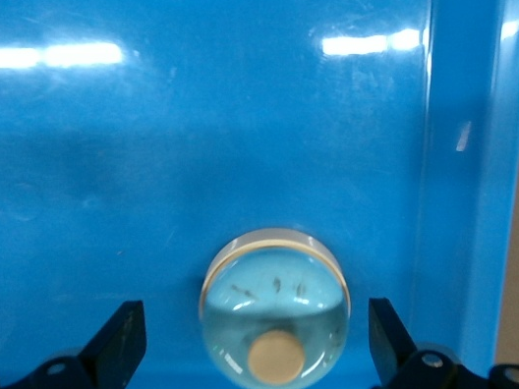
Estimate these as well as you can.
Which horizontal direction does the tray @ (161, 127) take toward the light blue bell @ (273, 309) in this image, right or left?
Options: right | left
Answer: right
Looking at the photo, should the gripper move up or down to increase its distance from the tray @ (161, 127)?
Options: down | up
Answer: down
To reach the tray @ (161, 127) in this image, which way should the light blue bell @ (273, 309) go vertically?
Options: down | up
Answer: up
